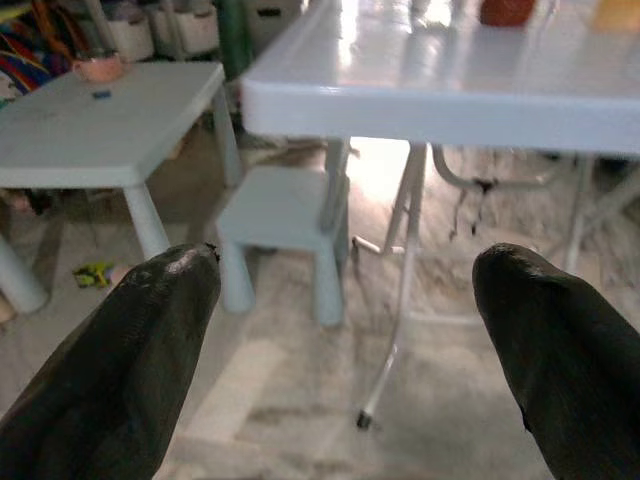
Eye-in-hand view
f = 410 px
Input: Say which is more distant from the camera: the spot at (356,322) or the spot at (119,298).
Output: The spot at (356,322)
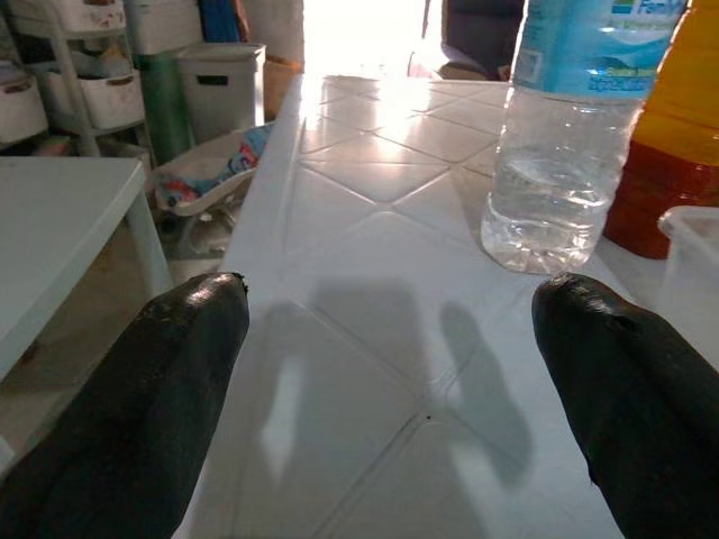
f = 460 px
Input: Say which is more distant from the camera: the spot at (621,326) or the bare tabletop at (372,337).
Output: The bare tabletop at (372,337)
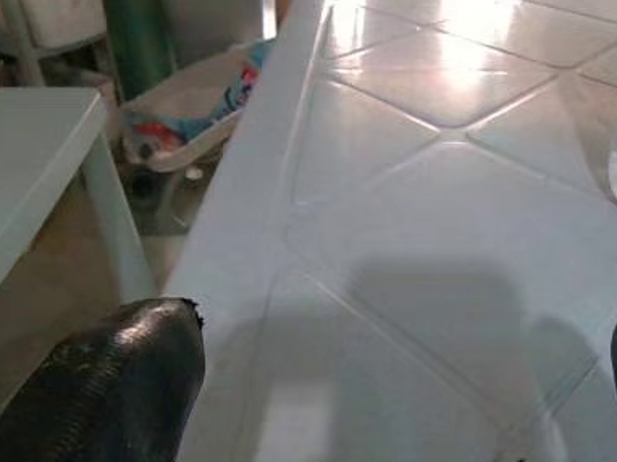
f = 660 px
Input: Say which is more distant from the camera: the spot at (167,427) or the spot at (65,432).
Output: The spot at (167,427)
